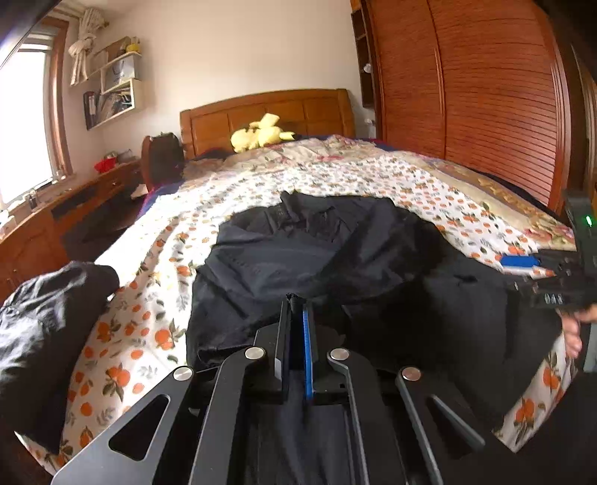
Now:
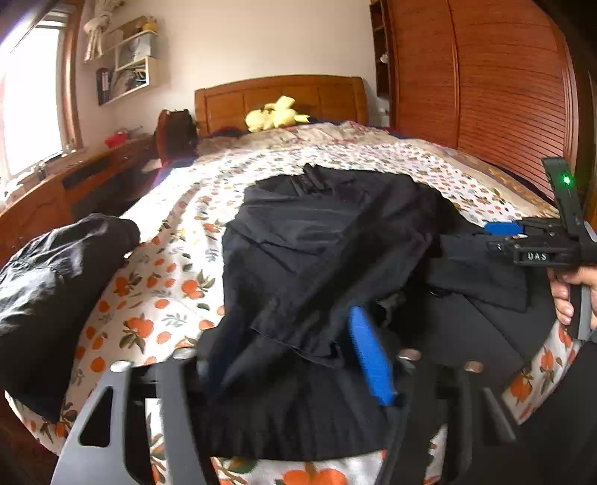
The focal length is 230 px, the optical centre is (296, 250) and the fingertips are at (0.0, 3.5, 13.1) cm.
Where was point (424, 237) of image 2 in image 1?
[403, 278]
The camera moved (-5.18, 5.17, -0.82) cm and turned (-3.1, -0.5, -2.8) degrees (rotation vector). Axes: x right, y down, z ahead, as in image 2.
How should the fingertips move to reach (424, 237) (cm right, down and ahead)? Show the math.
In image 1: (403, 278)
Lens distortion: too large to triangulate
Depth by eye ~ 28.1 cm
Right of the camera ~ 17.5 cm
Down from the camera ~ -1.8 cm
From the fingertips = (right, down, depth) - fingertips = (17.5, -1.8, 28.1) - (0.0, 3.5, 13.1) = (17.5, -5.3, 15.0) cm
Between the fingers? no
